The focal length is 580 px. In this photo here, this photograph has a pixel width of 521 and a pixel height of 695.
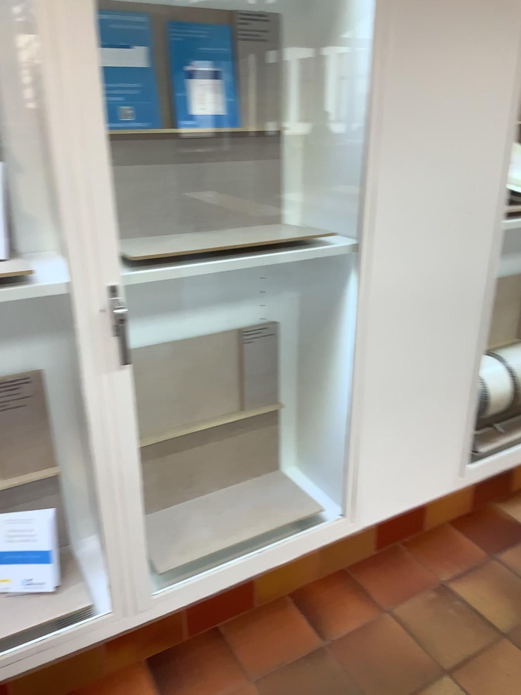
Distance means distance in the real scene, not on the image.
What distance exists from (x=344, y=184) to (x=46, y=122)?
3.13ft

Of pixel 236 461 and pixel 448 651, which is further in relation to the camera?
pixel 236 461

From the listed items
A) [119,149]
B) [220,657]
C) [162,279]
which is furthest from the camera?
[220,657]

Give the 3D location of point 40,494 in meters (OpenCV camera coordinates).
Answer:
(-0.67, 0.47, 1.77)

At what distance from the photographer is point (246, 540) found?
74.5 inches

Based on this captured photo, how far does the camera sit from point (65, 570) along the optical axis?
5.62ft

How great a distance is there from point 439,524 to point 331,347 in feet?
2.79

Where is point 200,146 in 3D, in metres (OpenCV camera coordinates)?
(-0.17, -0.57, 1.69)

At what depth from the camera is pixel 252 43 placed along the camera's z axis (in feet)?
5.48

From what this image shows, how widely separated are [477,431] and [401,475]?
0.43 m

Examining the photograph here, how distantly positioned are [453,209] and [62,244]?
1.19 m

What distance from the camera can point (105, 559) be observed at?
1677mm

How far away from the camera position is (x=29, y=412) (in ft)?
5.53

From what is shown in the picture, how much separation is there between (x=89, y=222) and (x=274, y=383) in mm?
978

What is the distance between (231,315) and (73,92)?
94cm

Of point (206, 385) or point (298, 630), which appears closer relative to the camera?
point (298, 630)

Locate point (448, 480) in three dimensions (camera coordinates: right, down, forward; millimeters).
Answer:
(741, 553, 2268)

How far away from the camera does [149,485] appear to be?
195cm

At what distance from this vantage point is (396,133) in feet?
5.40

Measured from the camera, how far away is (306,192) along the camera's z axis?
1.87m

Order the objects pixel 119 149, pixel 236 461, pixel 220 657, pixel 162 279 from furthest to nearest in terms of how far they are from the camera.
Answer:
pixel 236 461 → pixel 220 657 → pixel 119 149 → pixel 162 279

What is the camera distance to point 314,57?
5.73 ft

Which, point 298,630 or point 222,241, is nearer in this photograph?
point 222,241
